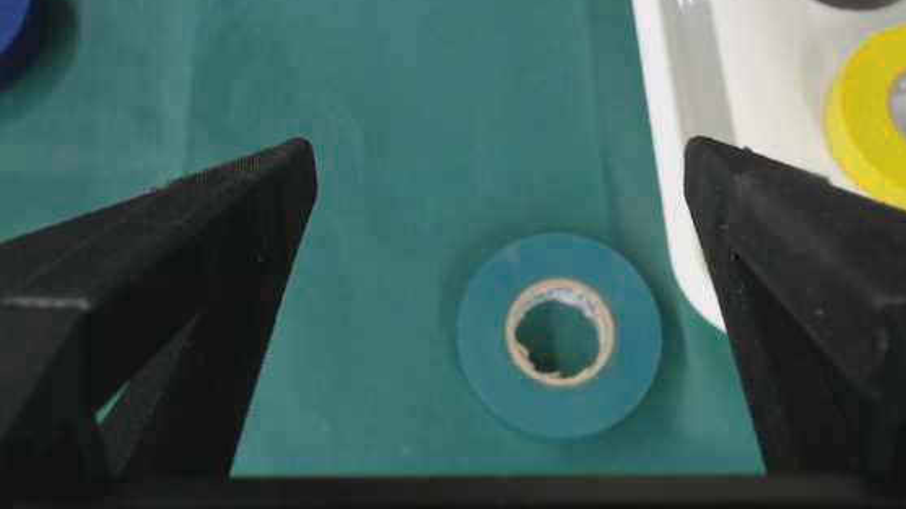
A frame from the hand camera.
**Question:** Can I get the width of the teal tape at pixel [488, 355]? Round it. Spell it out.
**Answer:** Seven centimetres

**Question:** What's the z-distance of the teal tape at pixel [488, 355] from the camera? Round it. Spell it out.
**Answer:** Thirty-six centimetres

